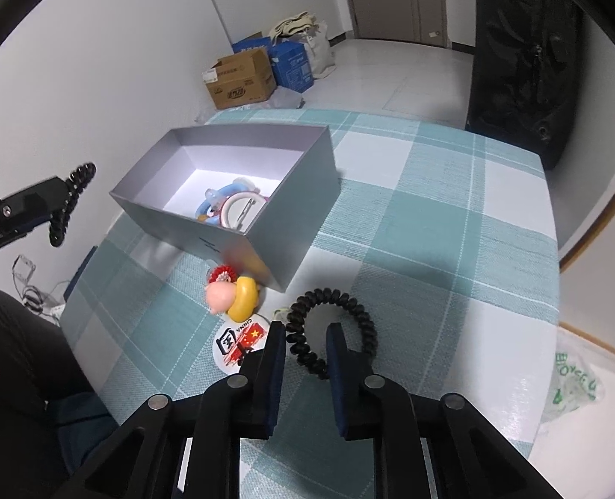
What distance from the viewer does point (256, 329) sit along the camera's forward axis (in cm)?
15.3

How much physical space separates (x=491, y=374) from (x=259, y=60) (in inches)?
47.55

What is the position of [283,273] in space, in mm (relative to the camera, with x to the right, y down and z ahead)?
(-15, 15, 162)

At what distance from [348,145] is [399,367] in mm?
204

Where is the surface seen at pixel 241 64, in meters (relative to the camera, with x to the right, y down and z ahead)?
(-0.264, -0.759, 0.857)

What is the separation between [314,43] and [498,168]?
1.429 meters

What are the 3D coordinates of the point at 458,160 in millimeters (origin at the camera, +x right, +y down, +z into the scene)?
(137, -82, 202)

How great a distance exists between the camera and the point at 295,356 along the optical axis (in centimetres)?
14.4

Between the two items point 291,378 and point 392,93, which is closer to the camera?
point 291,378

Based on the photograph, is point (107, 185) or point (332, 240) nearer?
point (332, 240)

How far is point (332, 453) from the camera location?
0.354 feet

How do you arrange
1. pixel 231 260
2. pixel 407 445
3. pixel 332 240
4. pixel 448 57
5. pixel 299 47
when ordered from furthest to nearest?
pixel 448 57 > pixel 299 47 > pixel 332 240 > pixel 231 260 > pixel 407 445

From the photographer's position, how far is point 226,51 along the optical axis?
99.8cm

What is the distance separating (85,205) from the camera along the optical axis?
741 mm

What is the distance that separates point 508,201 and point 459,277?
0.299ft

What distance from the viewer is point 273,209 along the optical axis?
13.3cm

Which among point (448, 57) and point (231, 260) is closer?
point (231, 260)

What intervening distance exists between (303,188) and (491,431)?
0.483ft

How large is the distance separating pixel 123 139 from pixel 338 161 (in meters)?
1.011

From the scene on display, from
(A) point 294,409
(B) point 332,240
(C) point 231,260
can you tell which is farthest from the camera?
(B) point 332,240

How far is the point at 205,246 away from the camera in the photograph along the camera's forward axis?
0.531 feet

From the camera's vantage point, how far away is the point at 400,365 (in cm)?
12.7

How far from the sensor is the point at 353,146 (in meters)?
0.241
